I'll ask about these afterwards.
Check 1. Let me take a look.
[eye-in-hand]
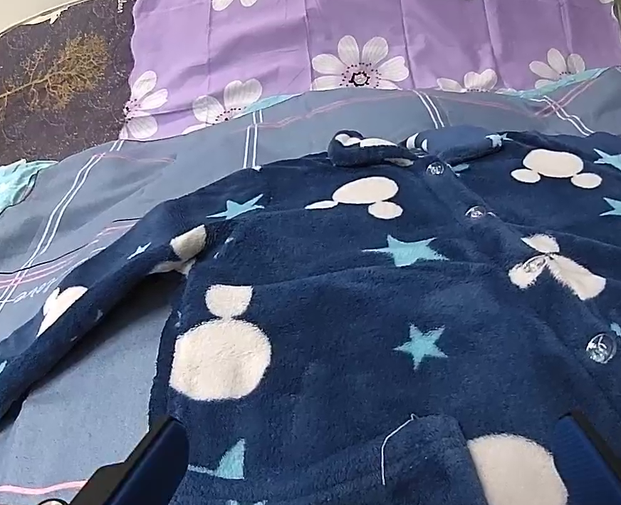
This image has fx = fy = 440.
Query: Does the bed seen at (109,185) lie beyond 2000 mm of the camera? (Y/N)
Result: N
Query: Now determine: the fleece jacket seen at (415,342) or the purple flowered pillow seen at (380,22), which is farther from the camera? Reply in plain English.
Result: The purple flowered pillow is further away.
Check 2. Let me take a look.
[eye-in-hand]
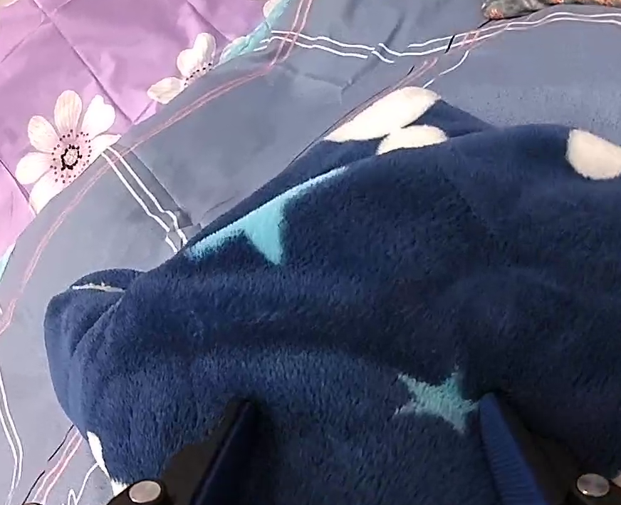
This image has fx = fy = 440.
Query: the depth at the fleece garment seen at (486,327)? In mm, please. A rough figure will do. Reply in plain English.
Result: Looks like 98 mm.
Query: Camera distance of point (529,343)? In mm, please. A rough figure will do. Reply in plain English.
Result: 92 mm, roughly.
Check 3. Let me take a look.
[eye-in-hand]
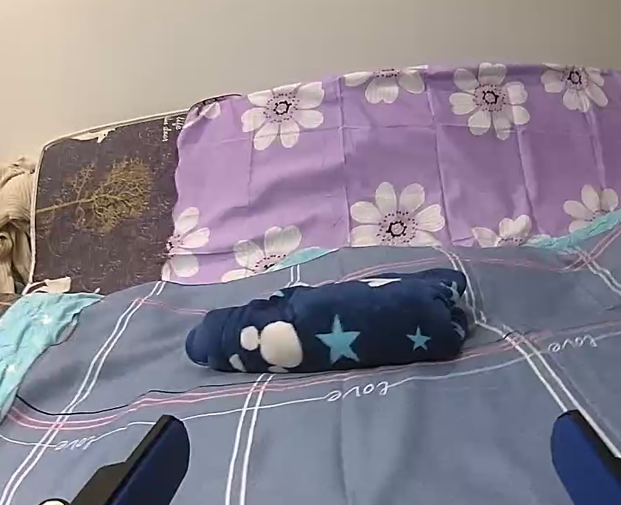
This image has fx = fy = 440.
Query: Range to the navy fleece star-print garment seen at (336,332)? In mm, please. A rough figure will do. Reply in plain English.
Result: It's roughly 512 mm from the lens.
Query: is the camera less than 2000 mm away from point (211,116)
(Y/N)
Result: Y
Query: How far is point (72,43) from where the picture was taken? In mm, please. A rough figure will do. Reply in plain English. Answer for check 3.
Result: Around 1286 mm.
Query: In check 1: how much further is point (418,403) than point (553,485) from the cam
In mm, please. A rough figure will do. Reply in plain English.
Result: I'd say 52 mm.
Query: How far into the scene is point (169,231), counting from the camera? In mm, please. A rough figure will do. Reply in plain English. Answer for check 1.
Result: 372 mm.
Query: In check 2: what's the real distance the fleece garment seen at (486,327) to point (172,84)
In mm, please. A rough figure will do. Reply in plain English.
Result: Looks like 808 mm.
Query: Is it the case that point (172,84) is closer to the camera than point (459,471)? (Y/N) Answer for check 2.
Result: N
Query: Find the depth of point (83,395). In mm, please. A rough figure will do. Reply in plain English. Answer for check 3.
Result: Estimated at 566 mm.
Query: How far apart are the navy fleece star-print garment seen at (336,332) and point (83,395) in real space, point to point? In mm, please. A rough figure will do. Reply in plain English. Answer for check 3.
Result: Roughly 397 mm in a straight line.
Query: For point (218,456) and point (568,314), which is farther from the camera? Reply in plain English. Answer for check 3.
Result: Point (568,314), it's more distant.
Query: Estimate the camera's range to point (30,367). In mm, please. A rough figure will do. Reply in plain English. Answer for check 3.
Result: Maybe 573 mm.
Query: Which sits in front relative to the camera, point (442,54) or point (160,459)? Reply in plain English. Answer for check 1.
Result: Point (160,459) sits closer.
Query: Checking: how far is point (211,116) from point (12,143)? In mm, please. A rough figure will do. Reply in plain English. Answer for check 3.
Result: I get 841 mm.
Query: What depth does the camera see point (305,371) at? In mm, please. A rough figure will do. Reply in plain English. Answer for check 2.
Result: 107 mm.
